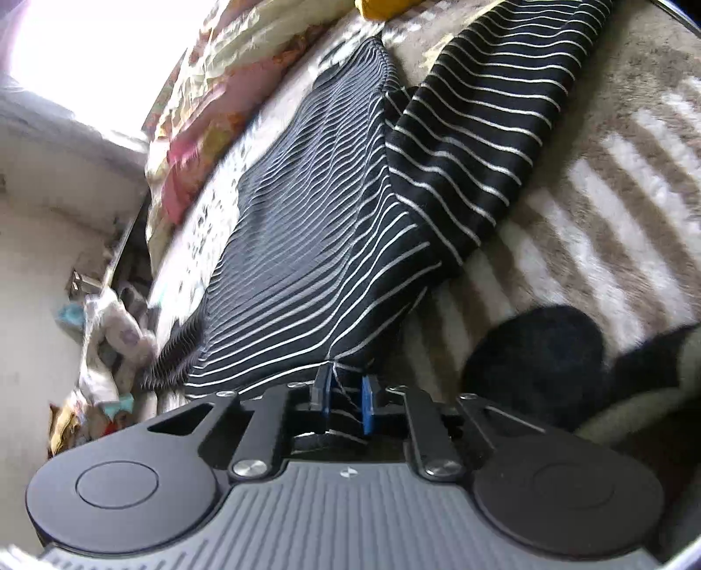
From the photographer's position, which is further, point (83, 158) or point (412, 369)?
point (83, 158)

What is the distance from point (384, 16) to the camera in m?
0.32

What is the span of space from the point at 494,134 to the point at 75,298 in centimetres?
220.8

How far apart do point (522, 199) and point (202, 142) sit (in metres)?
0.90

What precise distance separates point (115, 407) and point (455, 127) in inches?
30.92

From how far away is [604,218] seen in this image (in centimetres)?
9.7

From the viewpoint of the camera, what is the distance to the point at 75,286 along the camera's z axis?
4.766 ft

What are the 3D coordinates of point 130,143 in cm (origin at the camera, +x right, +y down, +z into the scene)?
(-126.3, -89.7, 144.1)

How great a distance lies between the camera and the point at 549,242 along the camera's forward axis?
11.5 cm

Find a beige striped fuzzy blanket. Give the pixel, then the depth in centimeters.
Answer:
[614, 211], 9.4 centimeters

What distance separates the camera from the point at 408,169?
0.517 ft

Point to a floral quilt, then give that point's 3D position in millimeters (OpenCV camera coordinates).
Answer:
[210, 101], at (-357, -512, 691)

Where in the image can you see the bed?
(208,230)

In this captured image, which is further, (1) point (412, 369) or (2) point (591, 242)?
(1) point (412, 369)

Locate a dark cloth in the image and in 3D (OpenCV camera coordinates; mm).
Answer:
(548, 364), at (74, 25, 102)

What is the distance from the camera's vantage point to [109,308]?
1.929 feet

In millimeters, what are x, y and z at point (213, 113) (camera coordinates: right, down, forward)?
(-354, -486, 715)

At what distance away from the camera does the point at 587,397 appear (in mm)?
86

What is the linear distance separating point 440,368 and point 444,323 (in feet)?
0.07

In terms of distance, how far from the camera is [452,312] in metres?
0.14
